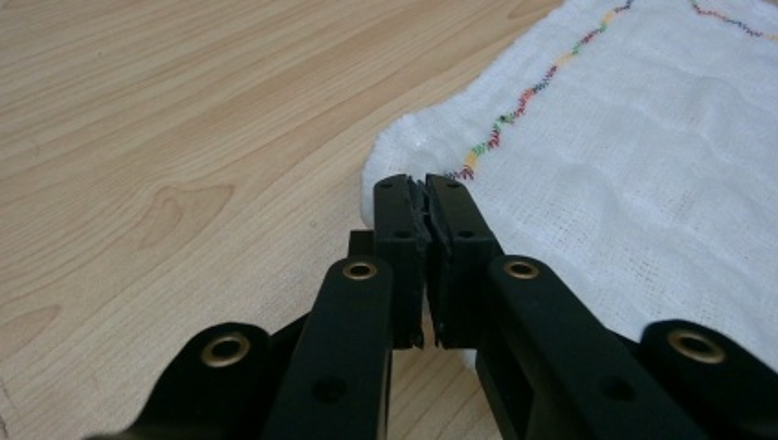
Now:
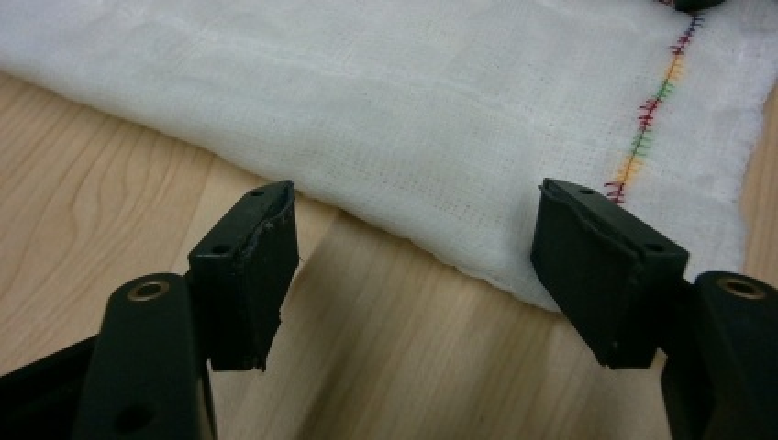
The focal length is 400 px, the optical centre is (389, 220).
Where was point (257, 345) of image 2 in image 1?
on the gripper
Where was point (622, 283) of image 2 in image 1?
on the gripper
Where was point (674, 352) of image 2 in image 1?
on the gripper
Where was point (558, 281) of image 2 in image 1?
on the gripper
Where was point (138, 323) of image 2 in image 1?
on the gripper
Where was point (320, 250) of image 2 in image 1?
out of view
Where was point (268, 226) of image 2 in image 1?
on the gripper
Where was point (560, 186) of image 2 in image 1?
on the gripper
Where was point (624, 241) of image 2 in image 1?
on the gripper
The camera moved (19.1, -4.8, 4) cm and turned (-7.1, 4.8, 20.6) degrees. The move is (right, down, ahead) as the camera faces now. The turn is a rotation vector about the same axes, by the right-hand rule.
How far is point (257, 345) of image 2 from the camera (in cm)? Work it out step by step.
Match in image 1: it moves with the camera, so can't triangulate
Depth ≈ 7.1 cm
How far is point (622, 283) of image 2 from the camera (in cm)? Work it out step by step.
Match in image 1: it moves with the camera, so can't triangulate
Depth ≈ 6.7 cm
